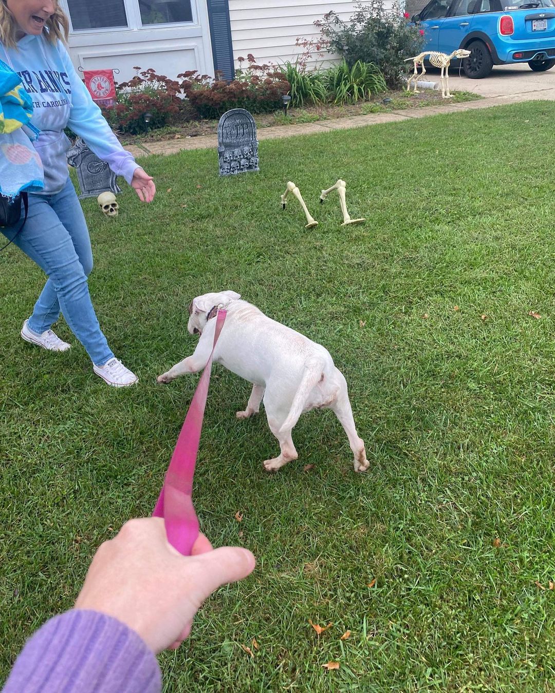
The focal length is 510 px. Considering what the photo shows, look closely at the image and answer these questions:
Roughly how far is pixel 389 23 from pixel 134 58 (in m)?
5.86

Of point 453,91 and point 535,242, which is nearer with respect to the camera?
point 535,242

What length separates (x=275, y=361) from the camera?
2354 millimetres

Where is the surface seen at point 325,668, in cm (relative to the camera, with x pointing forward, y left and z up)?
(182, -17, -115)

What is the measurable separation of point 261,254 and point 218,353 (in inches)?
93.3

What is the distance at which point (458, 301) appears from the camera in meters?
3.93

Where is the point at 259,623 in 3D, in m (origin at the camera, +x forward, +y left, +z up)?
(1.97, 0.07, -1.07)

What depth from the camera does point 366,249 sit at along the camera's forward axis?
4816mm

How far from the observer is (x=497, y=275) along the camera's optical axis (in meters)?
4.18

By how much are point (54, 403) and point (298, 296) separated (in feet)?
6.56

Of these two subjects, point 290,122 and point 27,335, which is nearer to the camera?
point 27,335

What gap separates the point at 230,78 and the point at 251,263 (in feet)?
27.0

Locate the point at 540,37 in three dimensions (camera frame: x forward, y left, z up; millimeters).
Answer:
(12766, -6557, 7711)

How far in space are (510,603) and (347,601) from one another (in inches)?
24.2

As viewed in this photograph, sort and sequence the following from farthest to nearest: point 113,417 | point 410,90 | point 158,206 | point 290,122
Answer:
point 410,90
point 290,122
point 158,206
point 113,417

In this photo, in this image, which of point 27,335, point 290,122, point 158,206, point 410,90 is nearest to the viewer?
point 27,335

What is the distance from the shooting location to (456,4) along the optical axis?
14.0 metres

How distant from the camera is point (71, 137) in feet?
30.0

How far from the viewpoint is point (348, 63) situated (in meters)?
12.0

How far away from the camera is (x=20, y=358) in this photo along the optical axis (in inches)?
143

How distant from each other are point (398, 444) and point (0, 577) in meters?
1.97

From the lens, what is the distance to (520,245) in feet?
15.1

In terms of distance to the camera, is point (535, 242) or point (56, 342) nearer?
point (56, 342)
